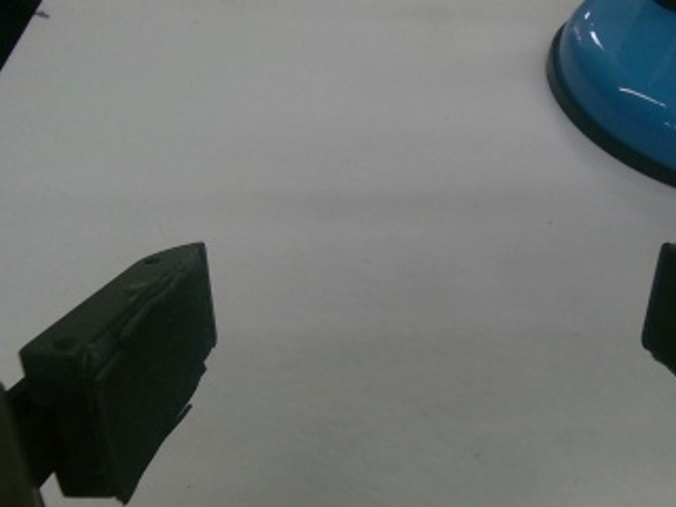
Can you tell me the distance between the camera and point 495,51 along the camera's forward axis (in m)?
0.229

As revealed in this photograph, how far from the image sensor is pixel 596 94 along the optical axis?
18.6 centimetres

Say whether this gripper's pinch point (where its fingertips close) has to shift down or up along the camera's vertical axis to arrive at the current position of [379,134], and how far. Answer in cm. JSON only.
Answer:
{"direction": "up", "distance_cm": 5.9}

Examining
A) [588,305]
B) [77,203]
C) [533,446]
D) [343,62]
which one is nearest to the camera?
[533,446]

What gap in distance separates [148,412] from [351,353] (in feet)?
0.258

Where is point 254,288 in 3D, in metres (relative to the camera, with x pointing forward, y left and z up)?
(0.156, 0.027, -0.012)

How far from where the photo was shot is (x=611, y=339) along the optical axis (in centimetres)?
14.2

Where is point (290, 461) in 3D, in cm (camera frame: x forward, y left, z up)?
(12.6, 1.3, -5.7)

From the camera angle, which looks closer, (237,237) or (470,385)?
(470,385)

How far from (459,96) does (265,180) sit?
10.0 centimetres

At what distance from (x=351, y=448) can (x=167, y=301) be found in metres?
0.076

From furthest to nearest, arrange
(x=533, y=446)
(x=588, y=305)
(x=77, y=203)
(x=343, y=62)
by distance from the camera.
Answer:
1. (x=343, y=62)
2. (x=77, y=203)
3. (x=588, y=305)
4. (x=533, y=446)

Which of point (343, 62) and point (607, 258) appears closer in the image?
point (607, 258)

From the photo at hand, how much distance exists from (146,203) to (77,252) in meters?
0.028

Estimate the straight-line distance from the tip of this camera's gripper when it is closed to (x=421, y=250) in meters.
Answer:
0.053

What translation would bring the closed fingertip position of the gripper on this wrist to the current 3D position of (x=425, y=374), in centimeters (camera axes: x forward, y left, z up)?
(2.6, -0.7, -3.0)

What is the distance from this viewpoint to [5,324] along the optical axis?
0.151 m

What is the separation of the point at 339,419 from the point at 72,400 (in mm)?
84

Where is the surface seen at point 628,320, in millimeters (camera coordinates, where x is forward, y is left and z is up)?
(146, -98, -23)

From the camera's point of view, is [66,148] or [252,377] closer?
[252,377]

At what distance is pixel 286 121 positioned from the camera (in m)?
0.201

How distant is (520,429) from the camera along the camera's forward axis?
0.128 meters

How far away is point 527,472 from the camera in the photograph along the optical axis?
12.2 cm

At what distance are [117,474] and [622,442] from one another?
129 millimetres

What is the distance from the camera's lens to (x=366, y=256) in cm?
16.2

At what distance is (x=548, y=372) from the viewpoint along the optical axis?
0.137m

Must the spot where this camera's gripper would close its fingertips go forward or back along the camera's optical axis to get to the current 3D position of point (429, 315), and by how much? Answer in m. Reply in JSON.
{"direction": "forward", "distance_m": 0.037}
